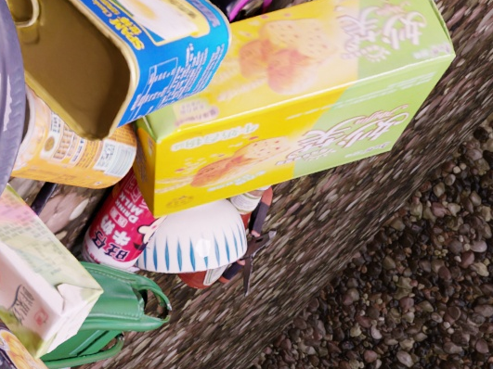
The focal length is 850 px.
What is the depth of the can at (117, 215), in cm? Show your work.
Endpoints: (133, 170), (86, 261)
True span ~ 8.9 cm
Span in pixels = sqrt((133 - 86)**2 + (261 - 170)**2) = 102 px
Depth = focal length * true span / span in pixels = 850 * 8.9 / 102 = 74.2 cm
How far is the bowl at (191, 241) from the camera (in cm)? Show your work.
Endpoints: (136, 262), (246, 232)
True span ~ 11.0 cm
Span in pixels = sqrt((246 - 136)**2 + (262 - 232)**2) = 114 px
Depth = focal length * true span / span in pixels = 850 * 11.0 / 114 = 82.0 cm
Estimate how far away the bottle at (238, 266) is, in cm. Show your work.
Endpoints: (181, 280), (273, 189)
True span ~ 15.5 cm
Span in pixels = sqrt((273 - 181)**2 + (280 - 189)**2) = 129 px
Depth = focal length * true span / span in pixels = 850 * 15.5 / 129 = 102.1 cm
